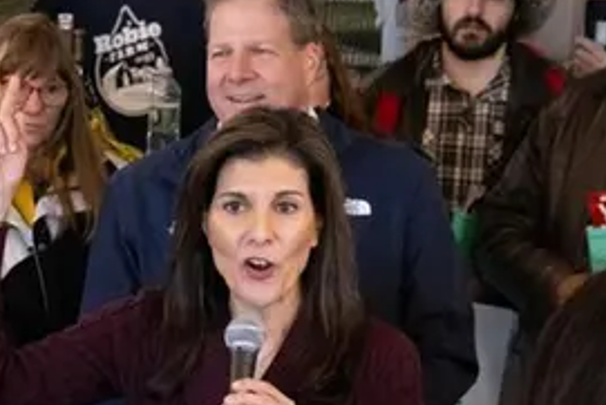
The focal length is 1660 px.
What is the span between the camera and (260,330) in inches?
75.2

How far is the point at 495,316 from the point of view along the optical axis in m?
4.06

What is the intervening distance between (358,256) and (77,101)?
0.95 m

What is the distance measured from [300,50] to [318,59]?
0.09 meters

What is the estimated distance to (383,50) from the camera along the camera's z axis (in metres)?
5.12

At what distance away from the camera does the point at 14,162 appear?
2.02 meters

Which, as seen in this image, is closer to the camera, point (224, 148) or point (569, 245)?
point (224, 148)

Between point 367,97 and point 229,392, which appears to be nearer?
point 229,392

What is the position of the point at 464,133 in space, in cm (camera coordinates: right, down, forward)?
(38, -16, 397)

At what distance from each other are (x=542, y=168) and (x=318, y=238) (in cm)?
140

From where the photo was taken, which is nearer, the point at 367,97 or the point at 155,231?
the point at 155,231

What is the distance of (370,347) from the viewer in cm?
201

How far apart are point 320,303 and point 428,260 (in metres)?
0.59

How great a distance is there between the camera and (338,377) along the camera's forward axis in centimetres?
197

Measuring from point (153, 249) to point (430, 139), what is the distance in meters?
1.60

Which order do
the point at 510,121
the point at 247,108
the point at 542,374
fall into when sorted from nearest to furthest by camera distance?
the point at 542,374, the point at 247,108, the point at 510,121

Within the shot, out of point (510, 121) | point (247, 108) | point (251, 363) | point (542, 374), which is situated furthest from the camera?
point (510, 121)

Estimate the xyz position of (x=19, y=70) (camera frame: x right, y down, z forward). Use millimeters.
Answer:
(-554, -258, 3233)

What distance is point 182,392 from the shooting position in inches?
77.9

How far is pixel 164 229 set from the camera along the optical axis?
8.21ft

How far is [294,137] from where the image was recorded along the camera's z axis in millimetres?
2040

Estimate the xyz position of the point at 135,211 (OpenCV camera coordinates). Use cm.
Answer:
(-26, 1, 252)

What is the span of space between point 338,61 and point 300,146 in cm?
105
